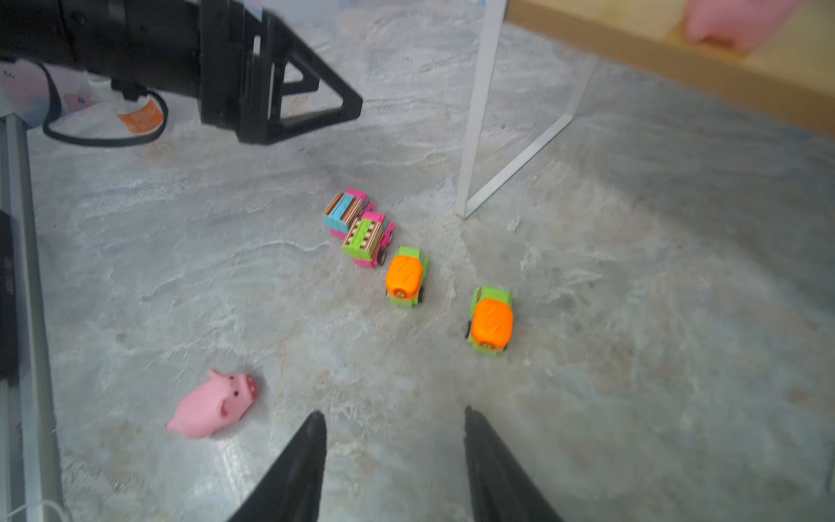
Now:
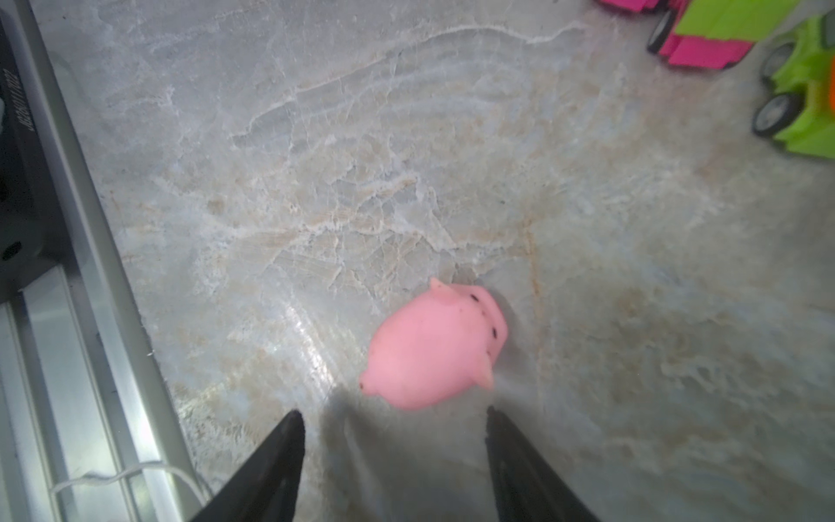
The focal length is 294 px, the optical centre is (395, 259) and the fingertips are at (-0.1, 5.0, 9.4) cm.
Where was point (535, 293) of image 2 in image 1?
[280, 375]
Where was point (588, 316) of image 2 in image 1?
[303, 385]
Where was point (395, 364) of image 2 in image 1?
[182, 411]
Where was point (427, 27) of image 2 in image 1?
[259, 240]
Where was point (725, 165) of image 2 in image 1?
[374, 309]
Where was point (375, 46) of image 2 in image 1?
[231, 249]
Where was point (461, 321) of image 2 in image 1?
[216, 388]
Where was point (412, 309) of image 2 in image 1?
[200, 385]
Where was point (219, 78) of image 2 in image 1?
[142, 264]
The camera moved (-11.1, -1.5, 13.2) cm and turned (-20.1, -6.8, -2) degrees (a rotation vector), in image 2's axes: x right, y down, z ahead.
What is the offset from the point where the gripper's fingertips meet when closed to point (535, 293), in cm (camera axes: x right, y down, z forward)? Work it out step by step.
In image 1: (280, 375)
Lens distortion: small
With the camera's turn undone = (280, 375) rotated by (20.1, 6.8, 2) degrees = (323, 261)
Disparity in x = 323 - 535 = -212 px
Pixels from centre = 323 - 395 = -72 px
Depth = (focal length · move right - pixels from centre · move ahead) / disparity = (294 · (-11.1) - (-72) · 13.2) / (-212) = (-3263.4 - (-950.4)) / (-212) = -2313 / (-212) = 10.9 cm
Right of the camera = (x - centre x) · depth / focal length = (535 - 395) · 10.9 / 294 = 5.2 cm
Down from the camera = (y - centre y) · depth / focal length = (293 - 259) · 10.9 / 294 = 1.3 cm
Offset = (right, down, depth) - fingertips = (5.2, 1.3, 10.9) - (-0.1, 5.0, 9.4) = (5.3, -3.7, 1.5) cm
Between the fingers? no
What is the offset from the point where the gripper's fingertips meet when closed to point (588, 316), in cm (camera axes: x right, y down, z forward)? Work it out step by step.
In image 1: (303, 385)
Lens distortion: small
With the camera's turn undone = (303, 385) rotated by (20.1, 6.8, 2) degrees = (344, 271)
Disparity in x = 344 - 588 = -244 px
Pixels from centre = 344 - 395 = -51 px
Depth = (focal length · move right - pixels from centre · move ahead) / disparity = (294 · (-11.1) - (-51) · 13.2) / (-244) = (-3263.4 - (-673.2)) / (-244) = -2590.2 / (-244) = 10.6 cm
Right of the camera ≈ 7.0 cm
Down from the camera ≈ 1.9 cm
Offset = (right, down, depth) - fingertips = (7.0, 1.9, 10.6) - (-0.1, 5.0, 9.4) = (7.1, -3.1, 1.2) cm
Between the fingers? no
